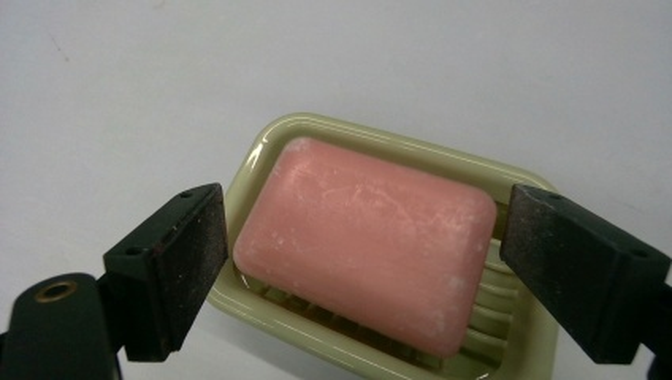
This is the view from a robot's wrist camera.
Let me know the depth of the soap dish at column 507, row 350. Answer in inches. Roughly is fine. 4 inches.
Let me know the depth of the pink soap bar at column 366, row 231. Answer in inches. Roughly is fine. 4 inches.
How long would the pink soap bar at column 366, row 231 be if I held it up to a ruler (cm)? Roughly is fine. 8 centimetres.
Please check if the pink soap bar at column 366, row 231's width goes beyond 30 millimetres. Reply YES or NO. YES.
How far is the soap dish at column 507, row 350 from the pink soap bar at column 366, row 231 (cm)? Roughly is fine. 6 centimetres.
